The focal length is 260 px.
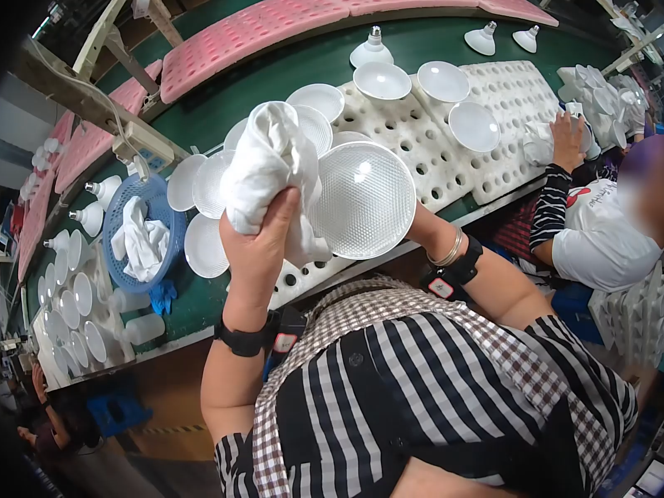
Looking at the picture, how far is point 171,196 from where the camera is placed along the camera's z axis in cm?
42.4

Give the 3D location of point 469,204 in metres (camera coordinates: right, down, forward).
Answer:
(0.315, -0.103, 0.520)

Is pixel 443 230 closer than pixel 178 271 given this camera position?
Yes

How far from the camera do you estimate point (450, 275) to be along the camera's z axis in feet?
1.105

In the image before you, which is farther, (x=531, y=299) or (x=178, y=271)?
(x=178, y=271)

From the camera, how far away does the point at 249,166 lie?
0.579ft

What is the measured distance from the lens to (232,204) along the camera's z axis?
0.188 meters

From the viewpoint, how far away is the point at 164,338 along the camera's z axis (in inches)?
20.84

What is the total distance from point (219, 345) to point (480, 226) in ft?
2.719

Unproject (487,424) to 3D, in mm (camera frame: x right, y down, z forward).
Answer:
(100, 118, 115)

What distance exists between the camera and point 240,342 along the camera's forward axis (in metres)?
0.250

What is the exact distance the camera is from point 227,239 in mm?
210

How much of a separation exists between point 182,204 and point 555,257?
78.4 cm

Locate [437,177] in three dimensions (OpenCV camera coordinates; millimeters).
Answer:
(223, -152, 494)

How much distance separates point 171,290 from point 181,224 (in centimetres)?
16.6

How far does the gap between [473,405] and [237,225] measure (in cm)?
22.5

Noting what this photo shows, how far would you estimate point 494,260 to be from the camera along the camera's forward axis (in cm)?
29.9

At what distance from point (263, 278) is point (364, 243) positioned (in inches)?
4.13

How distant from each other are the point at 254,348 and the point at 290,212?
0.533ft

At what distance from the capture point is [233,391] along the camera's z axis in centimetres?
25.1
